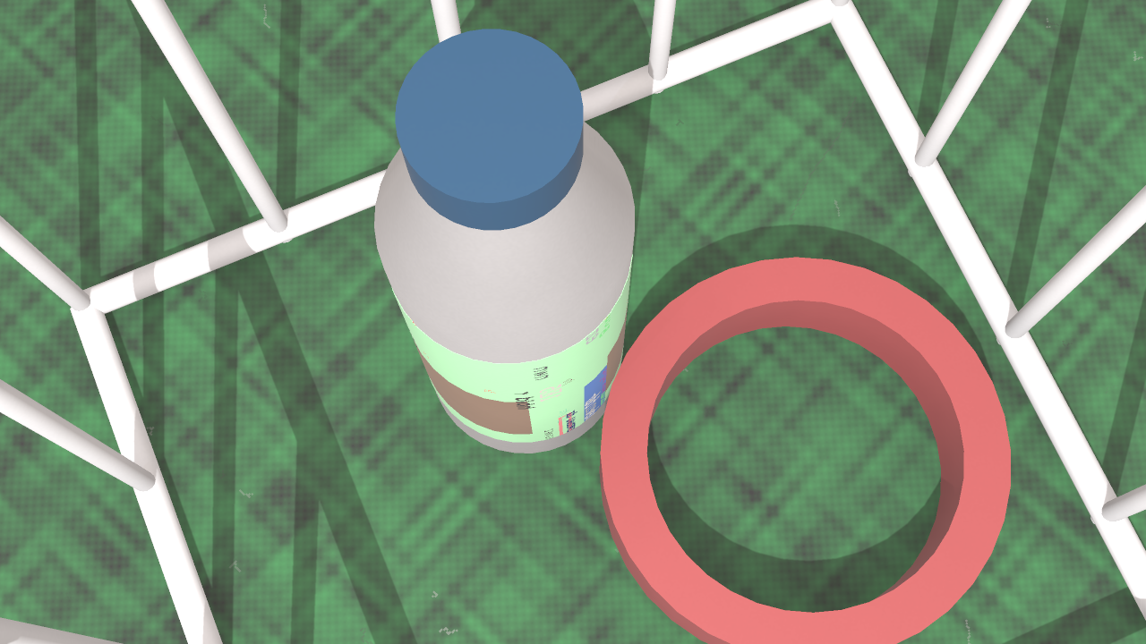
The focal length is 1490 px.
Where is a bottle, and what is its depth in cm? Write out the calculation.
Pixel: (508, 240)
Endpoints: (392, 289), (630, 189)
Apparent span = √((630 - 392)² + (289 - 189)²) = 258 px
Physical span ≈ 4.8 cm
Distance = focal length × physical span / apparent span = 1490 × 4.8 / 258 = 27.7 cm
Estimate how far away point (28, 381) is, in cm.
38.9
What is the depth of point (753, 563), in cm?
37.5
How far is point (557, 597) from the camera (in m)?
0.373
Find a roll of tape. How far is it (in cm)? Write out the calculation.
Pixel: (886, 335)
Endpoints: (601, 450), (1010, 450)
Apparent span = 1010 - 601 = 409 px
Physical span ≈ 9.8 cm
Distance = focal length × physical span / apparent span = 1490 × 9.8 / 409 = 35.7 cm
